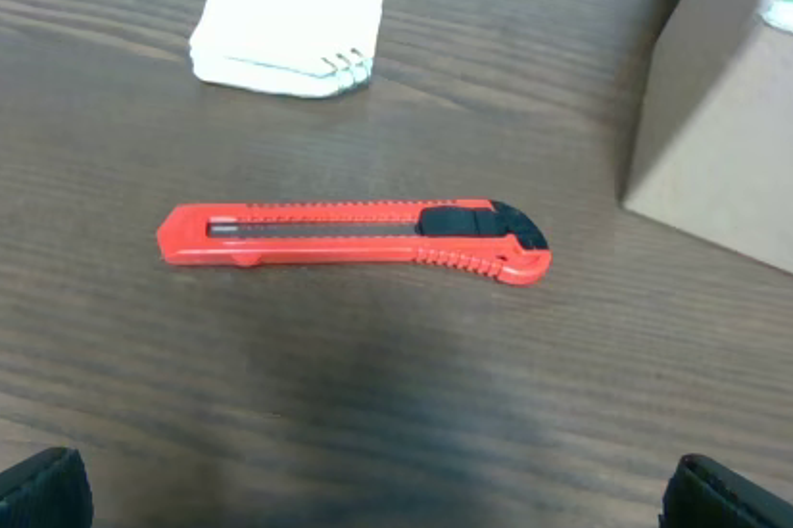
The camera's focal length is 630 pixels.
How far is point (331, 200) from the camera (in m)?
0.25
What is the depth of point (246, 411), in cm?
20.1
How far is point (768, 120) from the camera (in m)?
0.21
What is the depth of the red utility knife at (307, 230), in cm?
23.6
